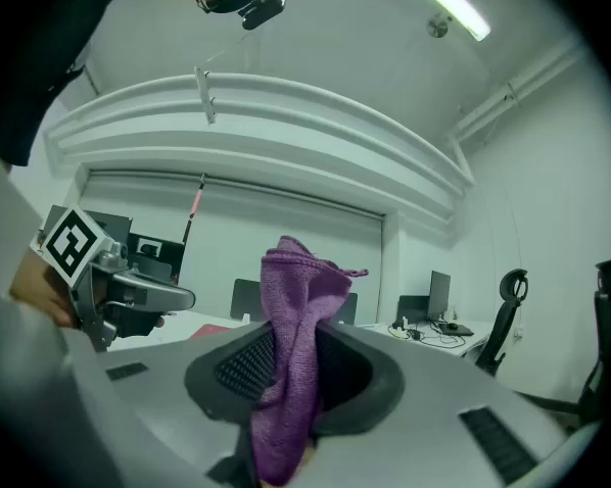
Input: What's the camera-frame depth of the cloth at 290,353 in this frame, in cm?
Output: roughly 8.9 cm
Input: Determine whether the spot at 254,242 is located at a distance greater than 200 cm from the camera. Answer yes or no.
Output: no
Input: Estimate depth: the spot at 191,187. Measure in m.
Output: roughly 1.052 m
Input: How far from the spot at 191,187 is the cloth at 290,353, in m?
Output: roughly 1.442 m
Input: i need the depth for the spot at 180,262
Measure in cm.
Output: roughly 96.8 cm
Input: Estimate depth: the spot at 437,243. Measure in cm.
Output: roughly 146.8 cm
